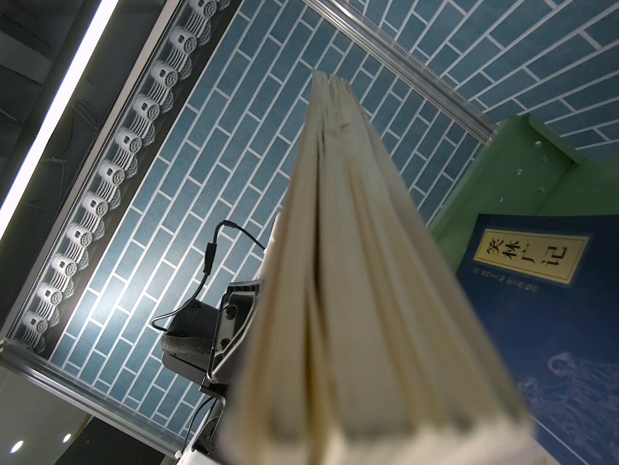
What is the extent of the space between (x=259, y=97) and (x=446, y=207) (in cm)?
49.5

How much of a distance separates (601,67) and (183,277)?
2.707 feet

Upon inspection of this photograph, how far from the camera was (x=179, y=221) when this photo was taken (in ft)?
2.03

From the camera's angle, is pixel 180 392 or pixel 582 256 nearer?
pixel 582 256

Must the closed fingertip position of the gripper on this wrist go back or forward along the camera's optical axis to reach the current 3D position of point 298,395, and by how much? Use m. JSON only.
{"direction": "back", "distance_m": 0.027}

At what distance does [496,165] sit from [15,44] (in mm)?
2522

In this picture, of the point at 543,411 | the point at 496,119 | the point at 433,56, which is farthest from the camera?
the point at 496,119

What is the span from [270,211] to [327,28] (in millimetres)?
399

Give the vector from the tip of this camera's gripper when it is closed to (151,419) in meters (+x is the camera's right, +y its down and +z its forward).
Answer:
(-0.407, 0.396, 0.572)

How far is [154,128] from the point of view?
601 millimetres

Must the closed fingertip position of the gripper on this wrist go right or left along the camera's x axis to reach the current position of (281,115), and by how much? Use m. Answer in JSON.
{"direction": "left", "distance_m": 0.064}

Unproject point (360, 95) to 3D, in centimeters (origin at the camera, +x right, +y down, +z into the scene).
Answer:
(11.8, -29.1, 60.6)

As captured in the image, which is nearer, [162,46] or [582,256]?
[582,256]

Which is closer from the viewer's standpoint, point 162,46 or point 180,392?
point 162,46

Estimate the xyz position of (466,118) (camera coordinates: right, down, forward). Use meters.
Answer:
(0.356, -0.240, 0.593)

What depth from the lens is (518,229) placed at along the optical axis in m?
0.21

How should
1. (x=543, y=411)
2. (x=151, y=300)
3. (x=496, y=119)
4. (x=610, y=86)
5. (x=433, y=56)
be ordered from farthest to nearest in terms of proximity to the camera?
(x=151, y=300) > (x=496, y=119) > (x=433, y=56) > (x=610, y=86) > (x=543, y=411)

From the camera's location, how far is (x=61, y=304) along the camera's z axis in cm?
63.4

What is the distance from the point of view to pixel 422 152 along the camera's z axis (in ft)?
2.02

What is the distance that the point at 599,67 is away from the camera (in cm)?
37.1

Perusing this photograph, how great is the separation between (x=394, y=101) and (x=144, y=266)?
2.251ft

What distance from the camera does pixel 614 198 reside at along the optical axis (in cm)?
20.7

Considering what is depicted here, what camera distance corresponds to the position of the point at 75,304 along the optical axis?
635mm

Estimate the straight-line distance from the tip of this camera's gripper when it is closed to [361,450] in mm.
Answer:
38

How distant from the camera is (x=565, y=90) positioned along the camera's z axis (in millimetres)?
429

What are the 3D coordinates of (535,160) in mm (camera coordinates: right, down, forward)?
(226, -67, 259)

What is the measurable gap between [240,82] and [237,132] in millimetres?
100
